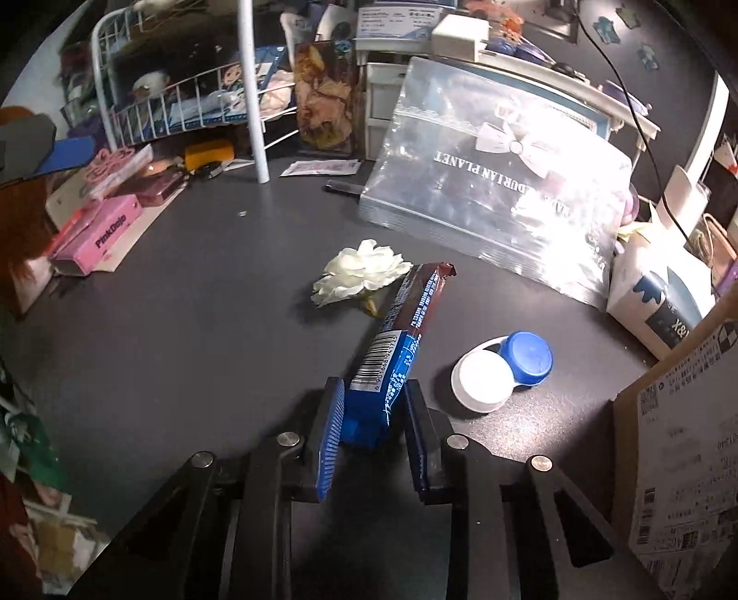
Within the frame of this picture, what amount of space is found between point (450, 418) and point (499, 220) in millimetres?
157

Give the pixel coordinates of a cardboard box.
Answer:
(683, 462)

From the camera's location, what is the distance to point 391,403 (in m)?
0.115

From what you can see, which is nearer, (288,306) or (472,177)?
(288,306)

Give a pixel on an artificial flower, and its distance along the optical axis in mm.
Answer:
(358, 273), 142 mm

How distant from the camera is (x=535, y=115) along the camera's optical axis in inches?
6.68

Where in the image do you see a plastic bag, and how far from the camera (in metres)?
(498, 185), 0.195 metres

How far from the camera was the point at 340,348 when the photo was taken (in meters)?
0.149

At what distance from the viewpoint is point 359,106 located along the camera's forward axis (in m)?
0.259

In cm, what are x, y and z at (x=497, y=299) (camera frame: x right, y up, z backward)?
(8.5, 1.0, -17.3)

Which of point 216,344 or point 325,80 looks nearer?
point 216,344

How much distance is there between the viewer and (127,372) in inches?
5.15

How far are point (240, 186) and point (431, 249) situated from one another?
223 mm

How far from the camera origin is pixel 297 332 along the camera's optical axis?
0.507 feet

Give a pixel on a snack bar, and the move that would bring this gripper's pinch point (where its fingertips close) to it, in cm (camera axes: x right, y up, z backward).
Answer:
(406, 323), offset (1.7, 3.2, -0.6)

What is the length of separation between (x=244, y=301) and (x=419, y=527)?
15.9cm

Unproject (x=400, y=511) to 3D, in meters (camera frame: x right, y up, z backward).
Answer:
(0.013, -0.083, -0.099)

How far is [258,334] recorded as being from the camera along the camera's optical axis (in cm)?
15.3

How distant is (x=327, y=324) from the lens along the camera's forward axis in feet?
0.520

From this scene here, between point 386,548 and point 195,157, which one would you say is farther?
point 195,157

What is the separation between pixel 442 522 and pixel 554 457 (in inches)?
2.62
